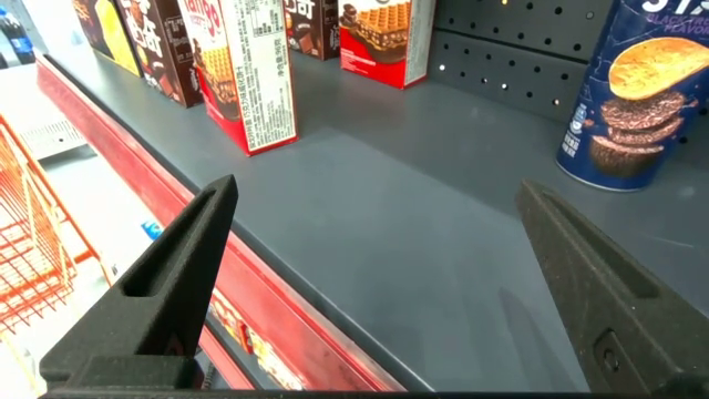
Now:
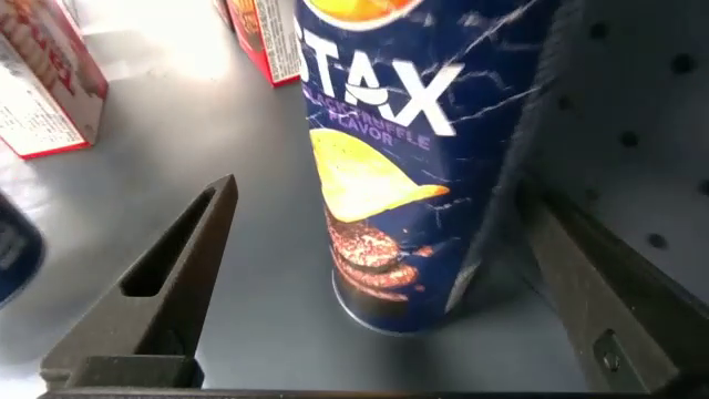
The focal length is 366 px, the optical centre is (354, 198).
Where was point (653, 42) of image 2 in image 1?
out of view
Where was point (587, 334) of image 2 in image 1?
on the gripper
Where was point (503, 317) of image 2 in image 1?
hidden
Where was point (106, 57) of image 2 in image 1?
hidden
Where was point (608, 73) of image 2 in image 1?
out of view
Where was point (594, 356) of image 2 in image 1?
on the gripper
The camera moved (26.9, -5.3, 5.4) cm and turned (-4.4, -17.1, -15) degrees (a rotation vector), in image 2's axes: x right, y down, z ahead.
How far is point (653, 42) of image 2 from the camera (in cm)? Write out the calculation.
Match in image 1: out of view, so can't triangulate
Depth by eye ~ 10.1 cm
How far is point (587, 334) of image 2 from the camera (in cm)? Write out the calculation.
Match in image 1: it moves with the camera, so can't triangulate
Depth by eye ~ 8.4 cm
